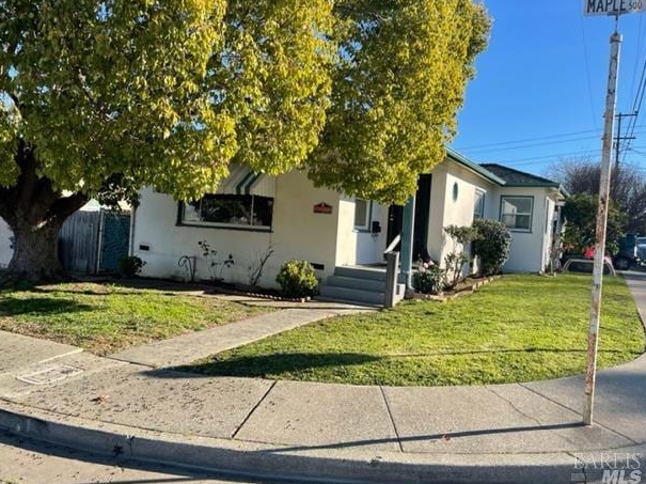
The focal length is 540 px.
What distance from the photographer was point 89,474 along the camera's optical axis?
3829mm

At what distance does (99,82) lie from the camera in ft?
19.3

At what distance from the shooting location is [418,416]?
4729mm

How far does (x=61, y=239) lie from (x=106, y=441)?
14.3 metres

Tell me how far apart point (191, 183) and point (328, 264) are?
18.9 feet

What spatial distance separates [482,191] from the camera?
1836 cm

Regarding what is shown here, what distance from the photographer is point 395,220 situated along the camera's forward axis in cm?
1456

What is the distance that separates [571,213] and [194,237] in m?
20.2

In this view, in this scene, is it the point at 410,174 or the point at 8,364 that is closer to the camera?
the point at 8,364

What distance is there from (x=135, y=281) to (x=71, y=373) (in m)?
7.71

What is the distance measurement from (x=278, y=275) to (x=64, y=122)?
6004 millimetres

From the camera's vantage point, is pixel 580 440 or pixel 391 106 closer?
pixel 580 440

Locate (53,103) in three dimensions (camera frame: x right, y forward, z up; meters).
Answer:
(-2.97, 5.91, 1.53)

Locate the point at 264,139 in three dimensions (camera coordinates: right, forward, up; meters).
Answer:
(-0.82, 7.52, 1.44)

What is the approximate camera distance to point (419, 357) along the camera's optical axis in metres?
6.43

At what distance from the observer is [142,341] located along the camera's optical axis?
6.97 metres

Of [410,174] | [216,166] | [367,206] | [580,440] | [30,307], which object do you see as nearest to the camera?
[580,440]

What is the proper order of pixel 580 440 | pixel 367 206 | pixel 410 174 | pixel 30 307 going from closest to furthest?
pixel 580 440, pixel 30 307, pixel 410 174, pixel 367 206

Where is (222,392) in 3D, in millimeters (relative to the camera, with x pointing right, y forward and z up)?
(-966, 5158, -1448)

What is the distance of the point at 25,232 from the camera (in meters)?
10.2

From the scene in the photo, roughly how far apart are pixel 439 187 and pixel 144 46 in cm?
961

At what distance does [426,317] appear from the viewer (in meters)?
9.18

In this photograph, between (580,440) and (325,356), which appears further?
(325,356)
